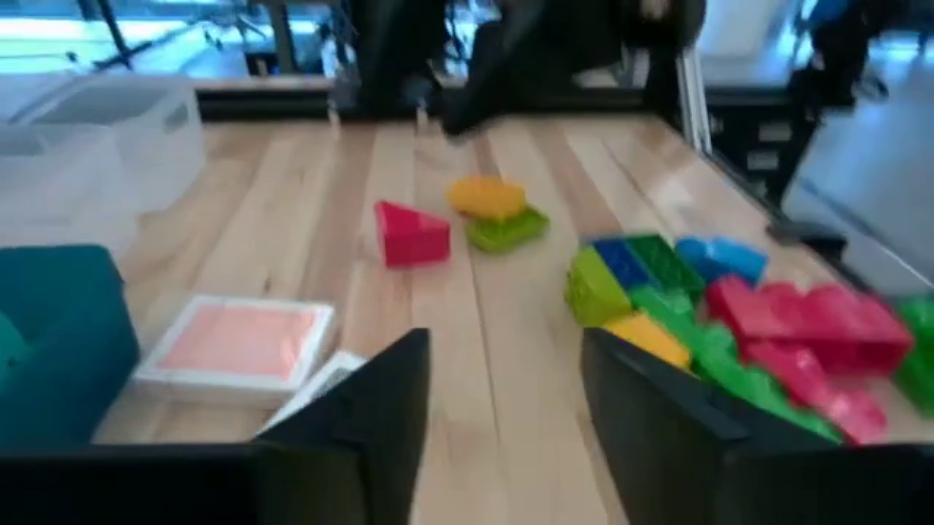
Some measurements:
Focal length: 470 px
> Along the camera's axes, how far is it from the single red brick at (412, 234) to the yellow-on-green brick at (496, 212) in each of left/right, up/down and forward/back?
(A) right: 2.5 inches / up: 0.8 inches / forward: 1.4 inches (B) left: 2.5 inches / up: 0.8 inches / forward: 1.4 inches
A
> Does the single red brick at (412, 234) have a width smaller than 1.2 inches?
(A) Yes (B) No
B
